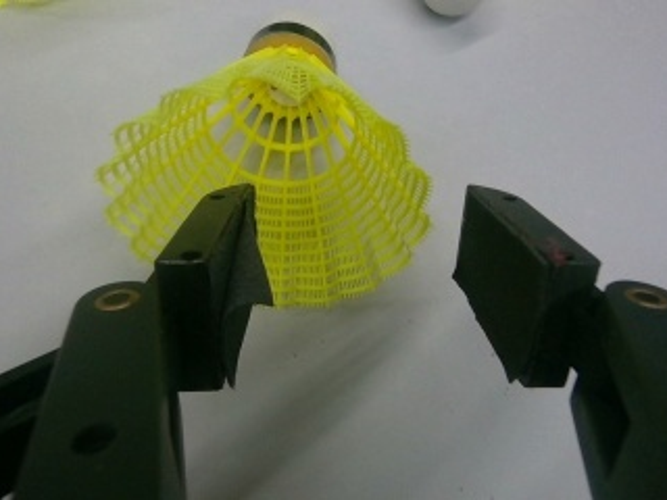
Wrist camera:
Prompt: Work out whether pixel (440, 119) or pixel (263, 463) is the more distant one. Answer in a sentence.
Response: That would be pixel (440, 119).

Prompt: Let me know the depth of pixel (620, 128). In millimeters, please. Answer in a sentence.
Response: I'd estimate 160 millimeters.

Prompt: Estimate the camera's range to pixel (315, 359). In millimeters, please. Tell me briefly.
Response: Estimated at 112 millimeters.

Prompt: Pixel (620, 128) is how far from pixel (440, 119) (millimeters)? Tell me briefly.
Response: Roughly 68 millimeters.

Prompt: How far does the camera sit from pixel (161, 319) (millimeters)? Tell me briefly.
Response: Around 62 millimeters.

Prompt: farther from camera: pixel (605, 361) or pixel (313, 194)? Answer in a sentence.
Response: Pixel (313, 194) is further away.

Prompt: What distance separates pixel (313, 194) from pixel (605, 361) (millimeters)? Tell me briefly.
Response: Somewhere around 81 millimeters.

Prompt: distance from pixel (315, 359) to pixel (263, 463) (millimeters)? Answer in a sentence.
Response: My estimate is 26 millimeters.

